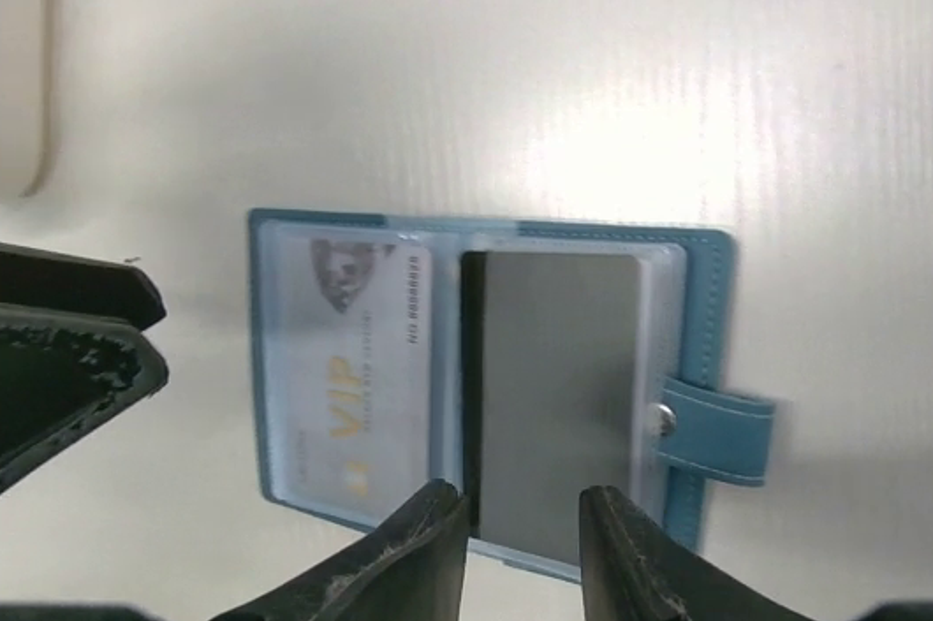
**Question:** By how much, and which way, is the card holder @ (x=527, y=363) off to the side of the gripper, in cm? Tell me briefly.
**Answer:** About 0.1cm right, I think.

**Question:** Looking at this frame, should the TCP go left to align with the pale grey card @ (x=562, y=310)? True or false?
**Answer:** false

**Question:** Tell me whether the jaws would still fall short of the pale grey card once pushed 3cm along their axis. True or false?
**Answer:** true

